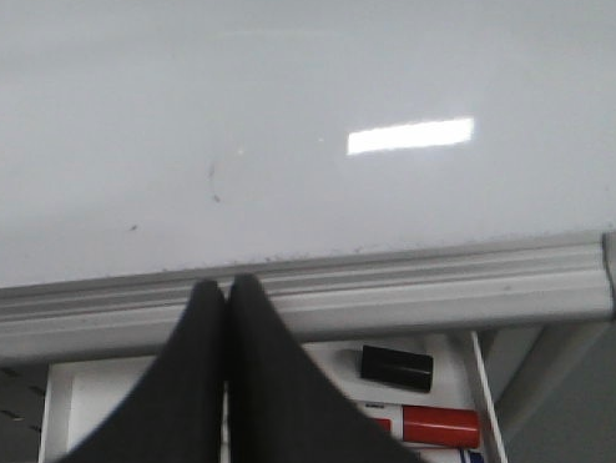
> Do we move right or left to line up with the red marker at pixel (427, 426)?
Right.
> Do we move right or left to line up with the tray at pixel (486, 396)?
Right.
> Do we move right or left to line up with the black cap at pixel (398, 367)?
Right.
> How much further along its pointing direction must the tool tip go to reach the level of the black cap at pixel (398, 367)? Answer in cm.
13.2 centimetres.
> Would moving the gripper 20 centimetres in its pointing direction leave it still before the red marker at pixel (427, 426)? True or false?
False.
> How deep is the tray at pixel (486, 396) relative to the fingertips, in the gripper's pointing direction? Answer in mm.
110 millimetres.
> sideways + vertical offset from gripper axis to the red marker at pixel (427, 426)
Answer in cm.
8.7 centimetres right, then 13.3 centimetres down.
